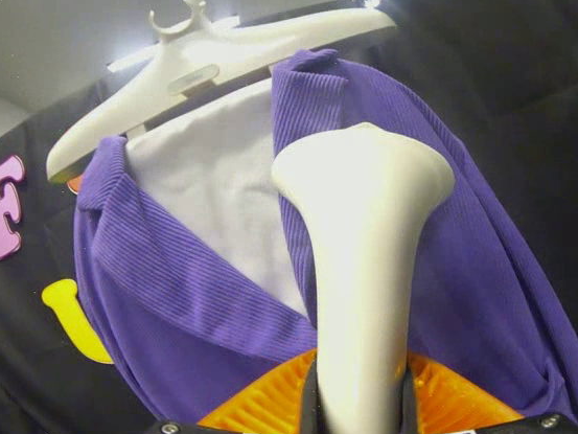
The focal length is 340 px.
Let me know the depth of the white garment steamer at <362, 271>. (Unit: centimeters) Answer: 11.5
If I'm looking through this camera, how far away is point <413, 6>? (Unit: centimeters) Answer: 71.3
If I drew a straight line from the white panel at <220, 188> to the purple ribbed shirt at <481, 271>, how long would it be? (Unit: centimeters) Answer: 17.6
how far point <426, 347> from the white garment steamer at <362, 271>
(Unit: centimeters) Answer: 11.2
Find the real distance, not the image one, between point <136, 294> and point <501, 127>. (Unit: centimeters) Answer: 75.2
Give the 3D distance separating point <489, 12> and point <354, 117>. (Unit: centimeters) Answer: 60.3
